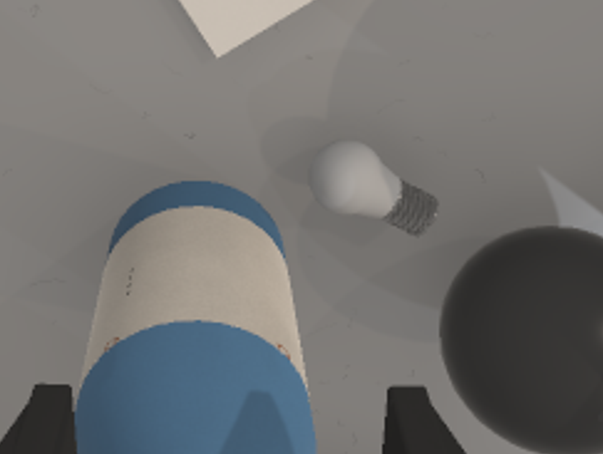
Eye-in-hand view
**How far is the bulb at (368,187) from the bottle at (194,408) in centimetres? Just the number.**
7.8

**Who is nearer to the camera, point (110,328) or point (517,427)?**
point (110,328)

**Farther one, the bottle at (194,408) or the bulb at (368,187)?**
bulb

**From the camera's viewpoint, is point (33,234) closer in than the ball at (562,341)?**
no

